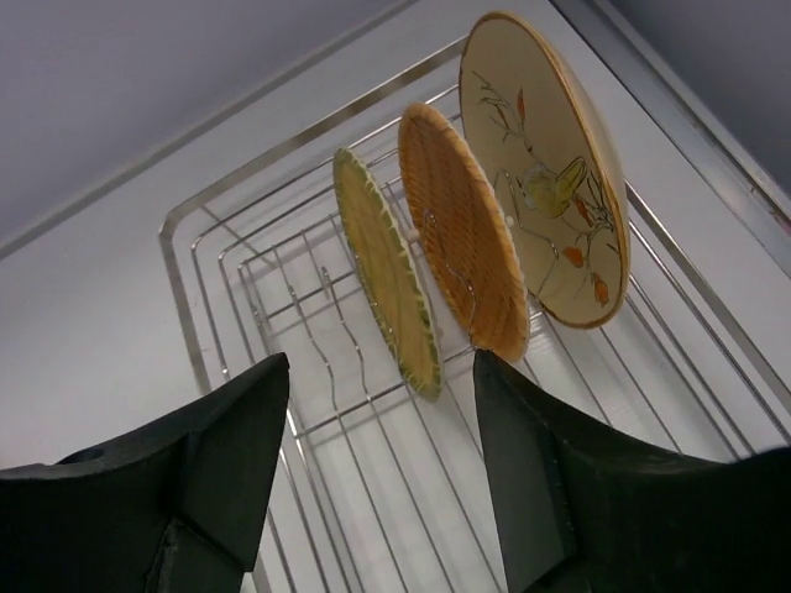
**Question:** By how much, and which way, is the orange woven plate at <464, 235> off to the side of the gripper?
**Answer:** right 52 millimetres

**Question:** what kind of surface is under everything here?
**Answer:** plain white surface

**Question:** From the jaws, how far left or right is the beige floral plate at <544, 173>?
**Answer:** right 97 millimetres

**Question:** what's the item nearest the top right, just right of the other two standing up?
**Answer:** It's a cream dish with a painted plant design and a brown rim.

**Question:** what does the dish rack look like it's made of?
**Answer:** metal wire

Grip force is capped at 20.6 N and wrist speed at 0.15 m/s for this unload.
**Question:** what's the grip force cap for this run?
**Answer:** The grip force cap is 20.6 N.

